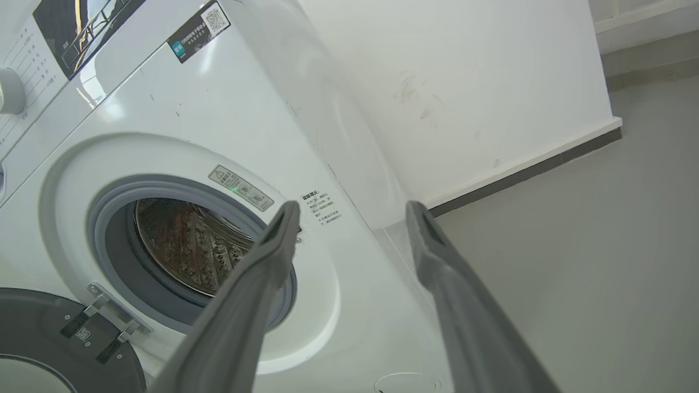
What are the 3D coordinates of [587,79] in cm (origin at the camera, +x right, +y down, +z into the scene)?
(69.5, -33.0, 75.8)

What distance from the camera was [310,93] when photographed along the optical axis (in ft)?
1.218

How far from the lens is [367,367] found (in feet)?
1.591

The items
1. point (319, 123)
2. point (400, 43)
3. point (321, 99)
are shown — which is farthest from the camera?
point (400, 43)

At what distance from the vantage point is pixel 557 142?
84.4 cm

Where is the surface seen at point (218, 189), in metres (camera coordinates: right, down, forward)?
(-0.172, -0.005, 0.356)

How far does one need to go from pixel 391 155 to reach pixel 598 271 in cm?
61.8

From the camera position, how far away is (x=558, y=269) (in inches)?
24.17

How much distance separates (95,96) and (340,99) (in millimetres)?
397

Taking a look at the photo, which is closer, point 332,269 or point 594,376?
point 332,269

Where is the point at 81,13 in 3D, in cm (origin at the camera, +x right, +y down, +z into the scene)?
(-27.6, -18.6, 26.1)

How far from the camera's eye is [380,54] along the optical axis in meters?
0.796

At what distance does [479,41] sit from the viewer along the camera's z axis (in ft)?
2.461

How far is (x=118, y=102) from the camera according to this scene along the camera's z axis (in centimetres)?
29.3

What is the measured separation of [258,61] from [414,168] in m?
0.757

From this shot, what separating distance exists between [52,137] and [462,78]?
0.898 metres

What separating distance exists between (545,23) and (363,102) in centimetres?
53.9

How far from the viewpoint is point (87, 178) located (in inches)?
14.27

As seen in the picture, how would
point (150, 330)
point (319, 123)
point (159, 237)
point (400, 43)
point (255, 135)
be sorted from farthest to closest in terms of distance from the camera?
point (400, 43) > point (159, 237) > point (150, 330) > point (319, 123) > point (255, 135)

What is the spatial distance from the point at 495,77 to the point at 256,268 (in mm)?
916

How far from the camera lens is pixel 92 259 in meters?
0.444

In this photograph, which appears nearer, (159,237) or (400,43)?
(159,237)

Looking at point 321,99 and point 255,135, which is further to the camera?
point 321,99
